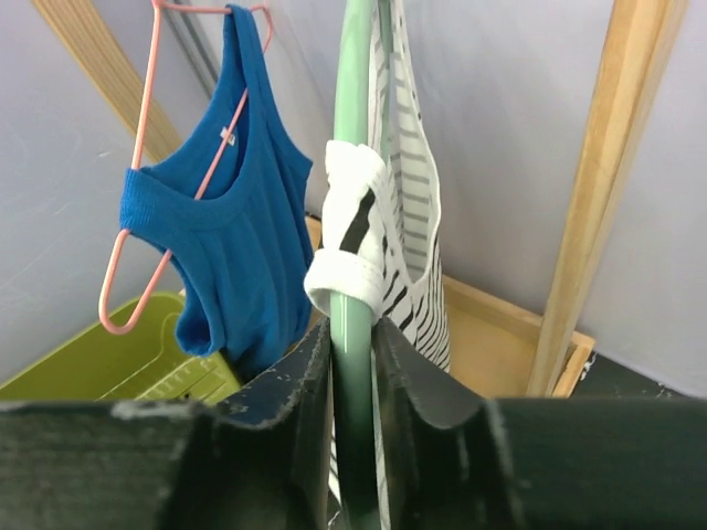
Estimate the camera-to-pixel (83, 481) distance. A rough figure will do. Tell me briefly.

0.03 meters.

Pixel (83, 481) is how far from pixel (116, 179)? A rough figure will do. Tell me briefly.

Close to 0.69 meters.

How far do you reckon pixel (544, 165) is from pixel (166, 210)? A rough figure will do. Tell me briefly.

roughly 0.33 meters

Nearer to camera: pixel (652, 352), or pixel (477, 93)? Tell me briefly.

The closer one is pixel (477, 93).

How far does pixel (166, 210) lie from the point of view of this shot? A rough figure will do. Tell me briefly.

Roughly 0.29 meters.

